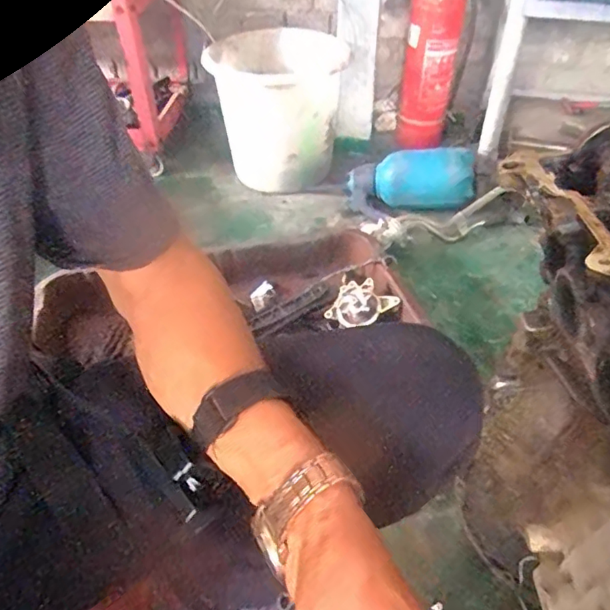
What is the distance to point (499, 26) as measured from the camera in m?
1.173

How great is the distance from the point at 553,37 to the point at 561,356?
1.279 metres

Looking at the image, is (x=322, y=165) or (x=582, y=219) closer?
(x=582, y=219)

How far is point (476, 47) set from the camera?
4.137 ft

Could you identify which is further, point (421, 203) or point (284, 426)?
point (421, 203)

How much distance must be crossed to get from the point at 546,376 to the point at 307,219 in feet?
2.849

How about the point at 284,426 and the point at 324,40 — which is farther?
the point at 324,40

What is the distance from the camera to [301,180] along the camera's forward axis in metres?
1.322

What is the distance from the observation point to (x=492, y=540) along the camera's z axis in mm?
652

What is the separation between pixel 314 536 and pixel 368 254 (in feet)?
2.611

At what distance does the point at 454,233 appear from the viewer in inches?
45.85

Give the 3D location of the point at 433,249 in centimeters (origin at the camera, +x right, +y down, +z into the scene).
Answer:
(27.7, -12.0, 115.3)

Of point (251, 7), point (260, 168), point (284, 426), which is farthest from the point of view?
point (251, 7)

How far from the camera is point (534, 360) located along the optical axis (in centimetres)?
48.1

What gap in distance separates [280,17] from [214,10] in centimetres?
17.6

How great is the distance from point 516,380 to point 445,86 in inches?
42.34

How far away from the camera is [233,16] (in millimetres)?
1473

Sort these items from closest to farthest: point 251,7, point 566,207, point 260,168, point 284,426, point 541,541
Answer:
point 284,426, point 566,207, point 541,541, point 260,168, point 251,7

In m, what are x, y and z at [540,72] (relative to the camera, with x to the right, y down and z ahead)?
(0.618, -0.611, 1.404)

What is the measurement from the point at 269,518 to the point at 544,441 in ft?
1.067

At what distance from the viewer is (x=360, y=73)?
51.69 inches

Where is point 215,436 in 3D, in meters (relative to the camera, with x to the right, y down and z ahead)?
(-0.053, 0.077, 0.315)

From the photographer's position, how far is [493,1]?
1178 mm
